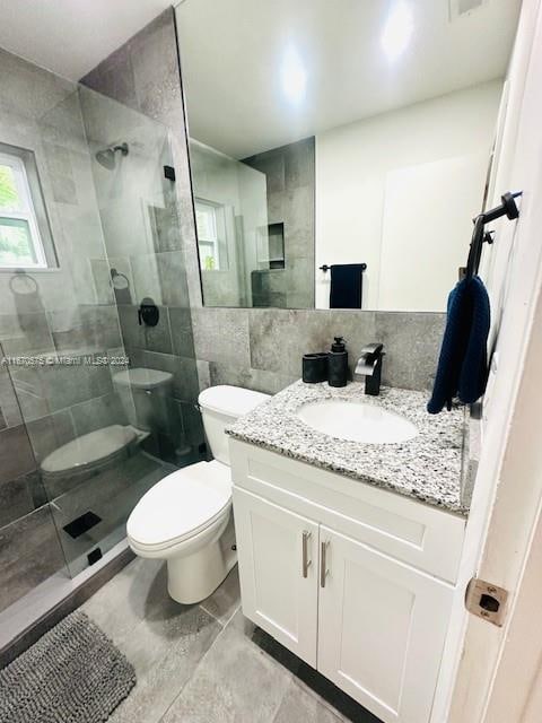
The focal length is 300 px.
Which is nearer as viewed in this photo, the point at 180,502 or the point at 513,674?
the point at 513,674

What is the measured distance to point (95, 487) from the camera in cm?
177

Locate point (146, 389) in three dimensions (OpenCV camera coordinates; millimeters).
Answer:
(-844, 187, 2008)

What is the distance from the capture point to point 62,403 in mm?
1762

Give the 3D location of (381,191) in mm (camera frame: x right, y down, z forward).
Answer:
(408, -629, 1100)

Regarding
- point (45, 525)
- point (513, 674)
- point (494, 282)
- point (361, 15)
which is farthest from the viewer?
point (45, 525)

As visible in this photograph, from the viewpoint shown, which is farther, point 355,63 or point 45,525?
point 45,525

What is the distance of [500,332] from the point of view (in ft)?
1.70

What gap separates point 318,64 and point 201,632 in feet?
7.51

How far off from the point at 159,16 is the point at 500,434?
2.02 meters

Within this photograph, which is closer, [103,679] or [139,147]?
[103,679]

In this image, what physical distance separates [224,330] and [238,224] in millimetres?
544

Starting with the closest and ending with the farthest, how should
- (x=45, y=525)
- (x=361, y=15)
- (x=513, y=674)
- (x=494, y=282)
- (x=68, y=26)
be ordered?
1. (x=513, y=674)
2. (x=494, y=282)
3. (x=361, y=15)
4. (x=68, y=26)
5. (x=45, y=525)

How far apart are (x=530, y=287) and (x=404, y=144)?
105cm

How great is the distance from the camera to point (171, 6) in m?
1.25

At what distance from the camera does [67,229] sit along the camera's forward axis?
180 centimetres

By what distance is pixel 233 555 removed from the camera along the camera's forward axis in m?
1.49

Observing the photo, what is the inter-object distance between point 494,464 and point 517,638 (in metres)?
0.17

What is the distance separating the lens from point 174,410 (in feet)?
6.45

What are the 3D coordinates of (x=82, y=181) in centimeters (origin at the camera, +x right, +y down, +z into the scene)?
(-115, -110, 181)

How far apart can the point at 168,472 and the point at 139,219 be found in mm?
1620

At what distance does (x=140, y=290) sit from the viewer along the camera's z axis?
1854 mm

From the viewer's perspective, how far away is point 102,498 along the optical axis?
1.77m
